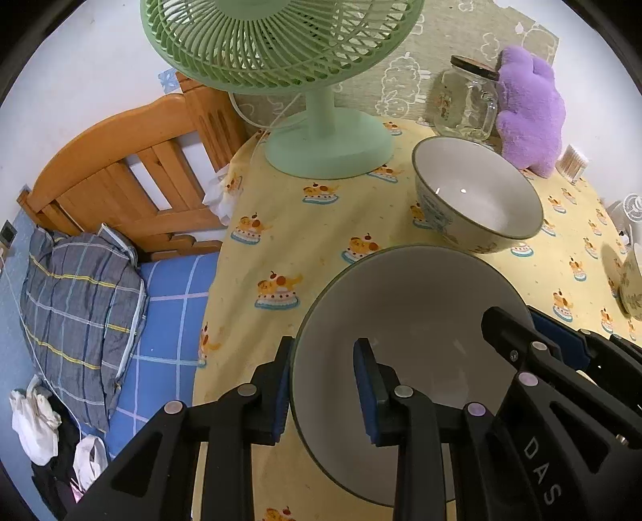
Input: Can you tell me whether the surface at (427, 86) or the surface at (192, 200) is closer to the camera? Tell me briefly.
Output: The surface at (427, 86) is the nearer one.
Input: Quick one: depth of the surface at (184, 222)? [millimetres] Tell me briefly.
Output: About 553 mm from the camera.
Input: What is the depth value of the surface at (314, 351)? [millimetres] Tell me briefly.
Output: About 106 mm.
Input: How much is the distance from the surface at (314, 351) to the surface at (126, 275)? [millimetres] Tell me briefly.
Output: Straight line: 666 mm.
Input: Assess if the surface at (386, 463) is at a larger distance from the camera than the surface at (126, 275). Answer yes or no.
Output: No
Input: Checking: how far is the surface at (284, 462) from my camera right now? [millimetres] Tell me briefly.
Output: I'd say 135 mm.
Input: how far apart the surface at (386, 463) and the surface at (284, 462)
[millimetres] Tell me briefly.
Output: Just about 77 mm.
